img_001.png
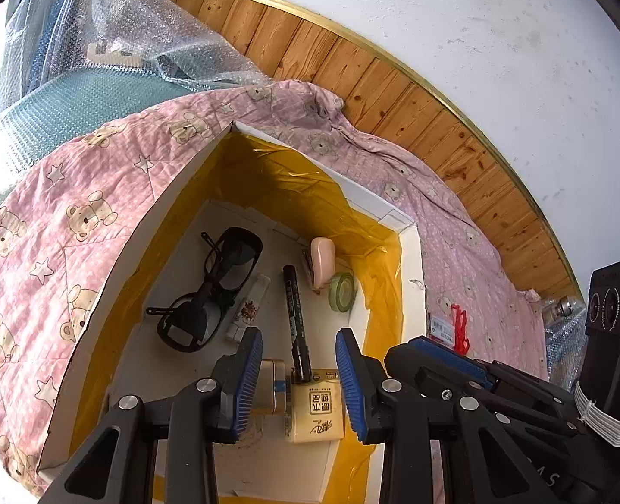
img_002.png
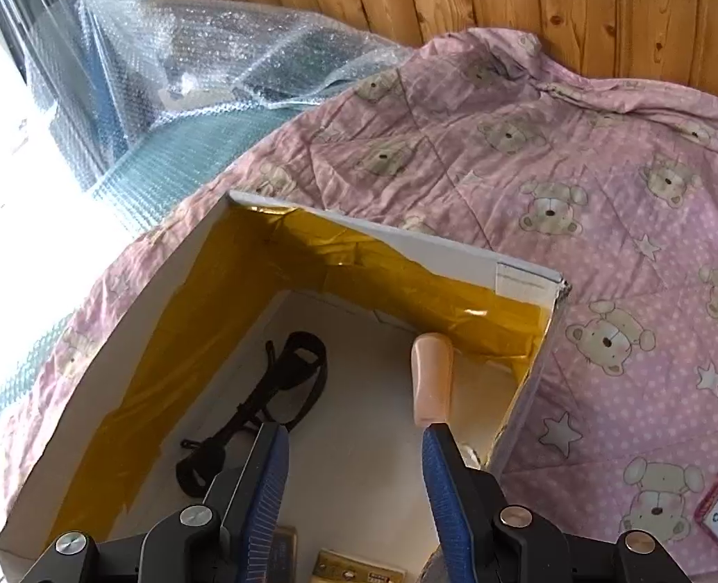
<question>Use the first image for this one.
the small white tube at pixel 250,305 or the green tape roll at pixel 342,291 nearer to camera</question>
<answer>small white tube</answer>
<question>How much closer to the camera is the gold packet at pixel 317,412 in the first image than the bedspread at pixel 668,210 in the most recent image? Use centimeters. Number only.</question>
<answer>10</answer>
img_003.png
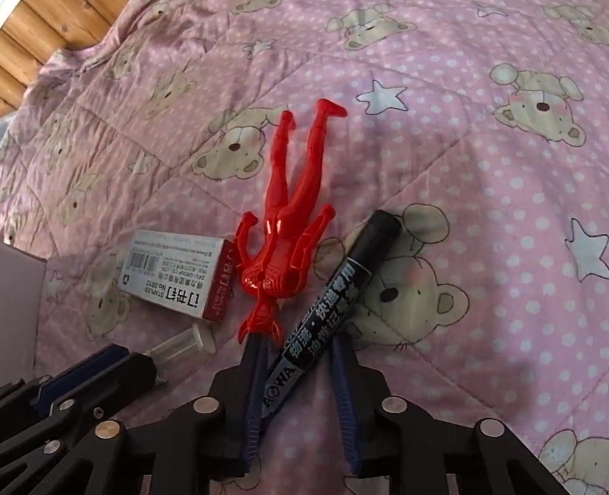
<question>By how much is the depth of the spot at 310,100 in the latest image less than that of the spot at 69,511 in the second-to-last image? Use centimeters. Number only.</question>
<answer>4</answer>
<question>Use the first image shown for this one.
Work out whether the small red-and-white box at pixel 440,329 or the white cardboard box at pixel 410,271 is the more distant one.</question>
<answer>small red-and-white box</answer>
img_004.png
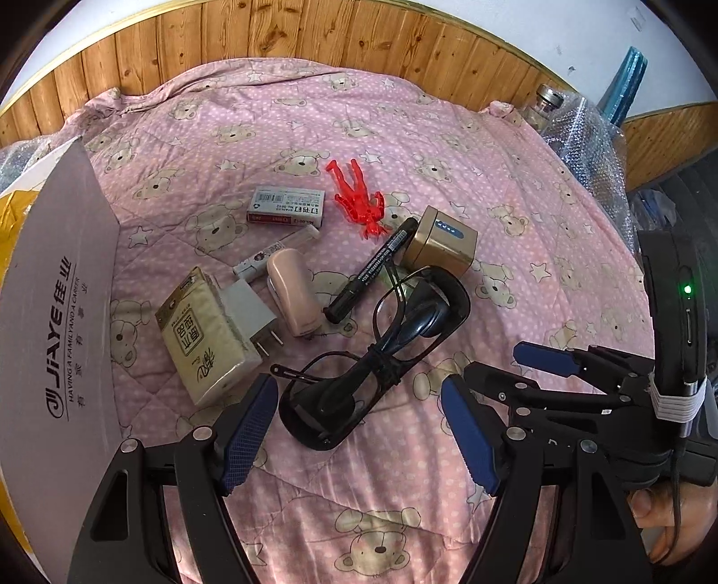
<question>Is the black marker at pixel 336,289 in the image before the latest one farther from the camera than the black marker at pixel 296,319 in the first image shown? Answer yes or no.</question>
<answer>no</answer>
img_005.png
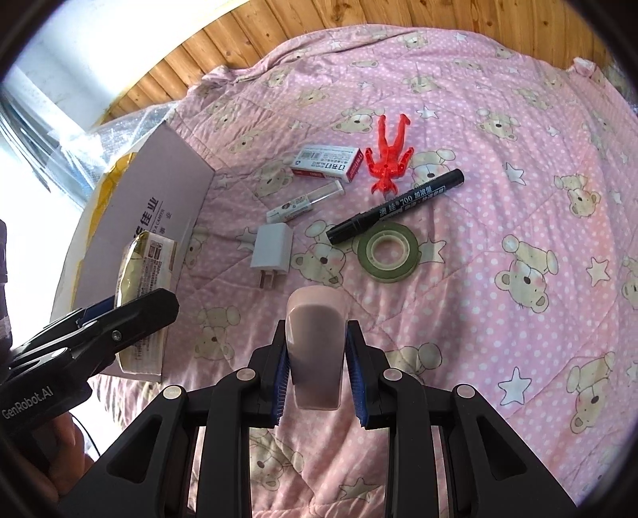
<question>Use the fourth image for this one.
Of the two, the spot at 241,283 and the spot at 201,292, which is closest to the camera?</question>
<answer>spot at 201,292</answer>
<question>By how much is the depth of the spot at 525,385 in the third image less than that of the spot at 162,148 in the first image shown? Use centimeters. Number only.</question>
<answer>20</answer>
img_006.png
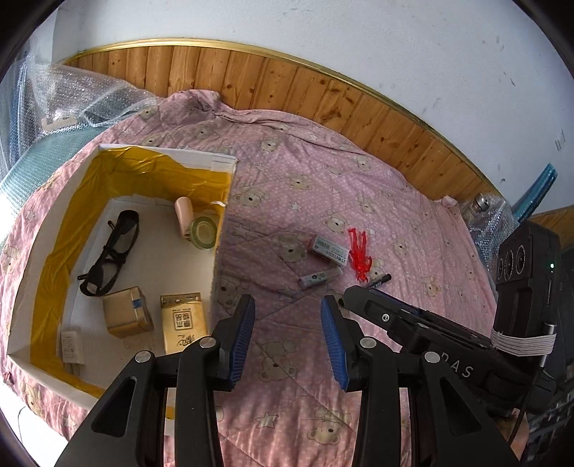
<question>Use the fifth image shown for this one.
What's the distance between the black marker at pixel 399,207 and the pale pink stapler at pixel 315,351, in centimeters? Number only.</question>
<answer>14</answer>
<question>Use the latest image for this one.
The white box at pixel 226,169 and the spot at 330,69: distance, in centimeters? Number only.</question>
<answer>43</answer>
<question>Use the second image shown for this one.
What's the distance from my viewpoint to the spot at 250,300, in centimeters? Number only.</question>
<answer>33</answer>
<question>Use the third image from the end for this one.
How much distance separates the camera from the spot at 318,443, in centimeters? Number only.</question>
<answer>15</answer>
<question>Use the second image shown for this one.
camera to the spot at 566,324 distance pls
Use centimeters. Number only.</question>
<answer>29</answer>
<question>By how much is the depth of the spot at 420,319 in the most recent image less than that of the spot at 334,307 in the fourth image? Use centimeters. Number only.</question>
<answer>9</answer>
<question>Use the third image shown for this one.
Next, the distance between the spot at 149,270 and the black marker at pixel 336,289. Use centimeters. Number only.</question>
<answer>10</answer>
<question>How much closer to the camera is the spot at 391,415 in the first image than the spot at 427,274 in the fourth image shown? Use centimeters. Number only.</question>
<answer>11</answer>
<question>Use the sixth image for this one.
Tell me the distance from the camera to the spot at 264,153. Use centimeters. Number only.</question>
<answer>49</answer>
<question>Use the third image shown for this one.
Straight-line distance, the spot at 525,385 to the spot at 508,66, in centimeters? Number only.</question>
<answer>17</answer>
